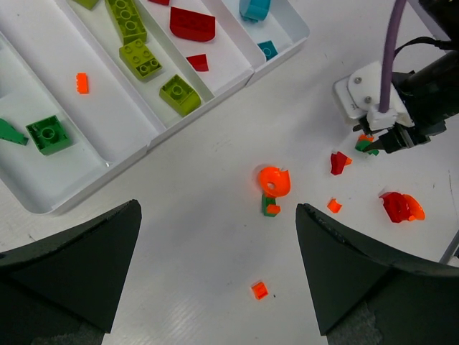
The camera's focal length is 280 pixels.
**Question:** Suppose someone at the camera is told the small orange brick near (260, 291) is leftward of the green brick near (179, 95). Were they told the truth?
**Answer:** no

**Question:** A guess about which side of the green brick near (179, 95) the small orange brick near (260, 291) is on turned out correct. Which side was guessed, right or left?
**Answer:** right

